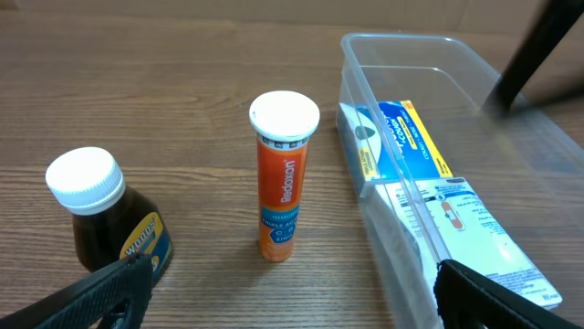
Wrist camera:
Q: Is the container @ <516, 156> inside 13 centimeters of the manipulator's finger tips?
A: No.
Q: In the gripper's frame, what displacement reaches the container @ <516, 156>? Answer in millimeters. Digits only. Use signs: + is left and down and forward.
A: [-197, +34, +165]
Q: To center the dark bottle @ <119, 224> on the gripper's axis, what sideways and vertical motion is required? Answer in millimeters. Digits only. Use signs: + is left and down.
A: [+93, +26]
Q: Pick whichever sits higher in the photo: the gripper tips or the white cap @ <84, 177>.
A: The white cap @ <84, 177>.
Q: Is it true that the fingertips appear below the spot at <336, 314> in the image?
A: No.
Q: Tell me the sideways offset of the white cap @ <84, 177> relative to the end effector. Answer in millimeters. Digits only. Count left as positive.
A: +97
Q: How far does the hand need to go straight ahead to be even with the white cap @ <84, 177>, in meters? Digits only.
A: 0.050
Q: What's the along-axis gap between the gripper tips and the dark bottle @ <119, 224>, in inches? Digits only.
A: 2.3
